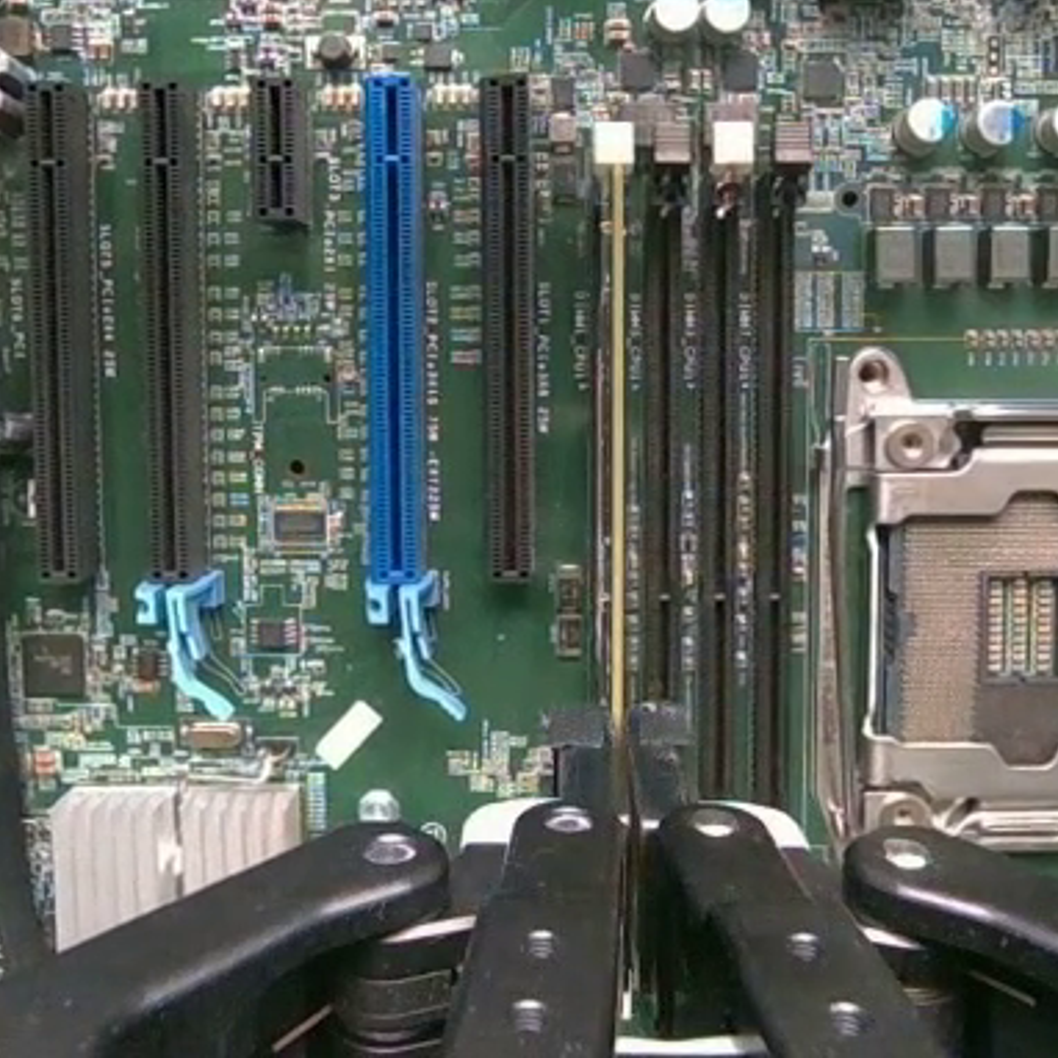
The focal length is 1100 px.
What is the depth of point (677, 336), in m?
0.200
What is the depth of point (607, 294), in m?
0.200
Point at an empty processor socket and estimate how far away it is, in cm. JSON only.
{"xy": [1015, 616], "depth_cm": 20.1}
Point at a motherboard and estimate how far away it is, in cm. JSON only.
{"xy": [300, 732], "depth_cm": 20.6}
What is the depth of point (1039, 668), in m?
0.202
